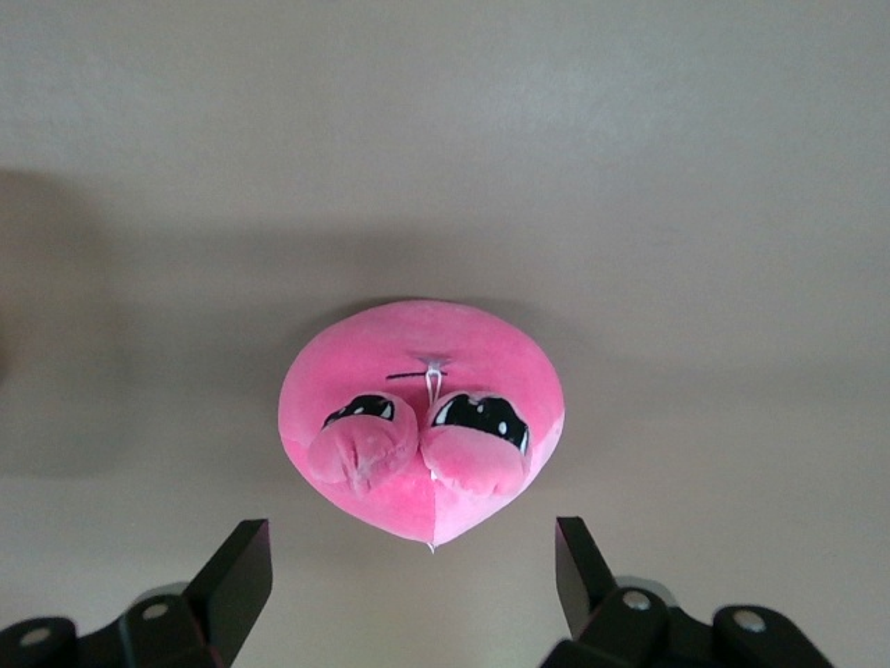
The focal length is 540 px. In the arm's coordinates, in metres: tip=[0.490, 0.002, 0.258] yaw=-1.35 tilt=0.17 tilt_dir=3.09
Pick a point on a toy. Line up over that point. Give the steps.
Toy: pixel (422, 409)
Spot straight below the gripper: (437, 371)
Error right in the image ≈ -0.008 m
Error up in the image ≈ -0.012 m
Image right, in the arm's axes = (cos(yaw), sin(yaw)) = (cos(-1.35), sin(-1.35)) = (0.219, -0.976)
Image up, in the arm's axes = (-sin(yaw), cos(yaw)) = (0.976, 0.219)
Move = error right × image right + error up × image up = -0.008 × (0.219, -0.976) + (-0.012) × (0.976, 0.219) = (-0.013, 0.005) m
New position = tip + move = (0.490, 0.002) + (-0.013, 0.005) = (0.477, 0.007) m
Length of the move = √((-0.013)² + 0.005²) = 0.014 m
Lined up before the move (within 0.02 m)? 0.014 < 0.02, so yes
